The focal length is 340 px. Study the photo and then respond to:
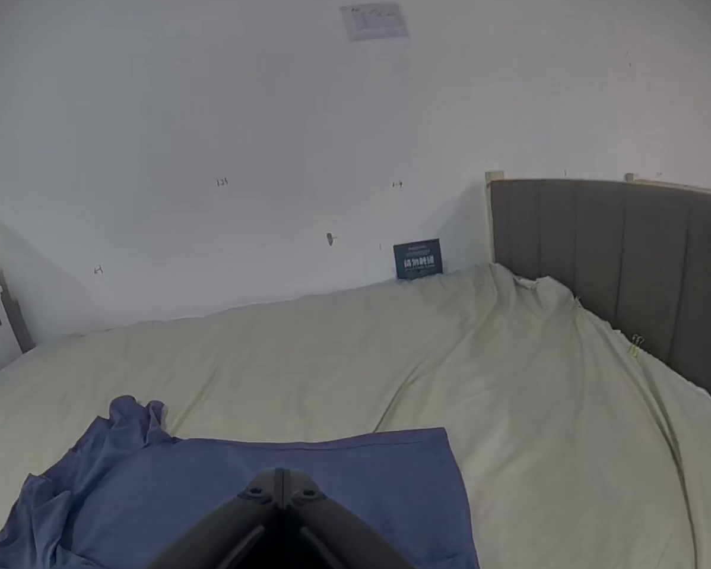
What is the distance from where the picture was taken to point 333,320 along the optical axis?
2.890 ft

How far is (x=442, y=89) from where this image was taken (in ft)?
3.628

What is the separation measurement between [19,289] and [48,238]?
1.230 feet

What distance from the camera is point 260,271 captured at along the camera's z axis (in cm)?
119.9

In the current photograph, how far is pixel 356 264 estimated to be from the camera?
4.032ft

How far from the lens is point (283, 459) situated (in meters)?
0.400

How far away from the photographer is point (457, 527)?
278mm

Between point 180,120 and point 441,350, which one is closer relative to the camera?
point 441,350

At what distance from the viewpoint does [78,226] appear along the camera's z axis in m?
1.067

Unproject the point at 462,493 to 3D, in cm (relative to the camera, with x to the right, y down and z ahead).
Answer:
(13.0, 22.4, 31.8)

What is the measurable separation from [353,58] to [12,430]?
1517 millimetres

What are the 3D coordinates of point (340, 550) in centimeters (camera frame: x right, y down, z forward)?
(0.0, 5.6, 5.7)

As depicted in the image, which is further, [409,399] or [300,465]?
[409,399]

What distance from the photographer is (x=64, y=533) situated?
0.229m

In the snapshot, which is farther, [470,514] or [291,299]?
[291,299]

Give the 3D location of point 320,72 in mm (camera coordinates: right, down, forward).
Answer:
(-88, -751, 1052)

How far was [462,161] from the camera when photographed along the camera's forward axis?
1.177 meters

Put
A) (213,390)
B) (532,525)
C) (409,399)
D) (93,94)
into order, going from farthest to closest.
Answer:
(93,94) → (213,390) → (409,399) → (532,525)

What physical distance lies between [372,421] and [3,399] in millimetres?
1070

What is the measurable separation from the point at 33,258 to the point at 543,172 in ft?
7.404

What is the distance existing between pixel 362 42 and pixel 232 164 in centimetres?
65.9

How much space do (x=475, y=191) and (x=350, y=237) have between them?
50.3cm

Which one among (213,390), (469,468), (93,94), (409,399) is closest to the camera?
(469,468)
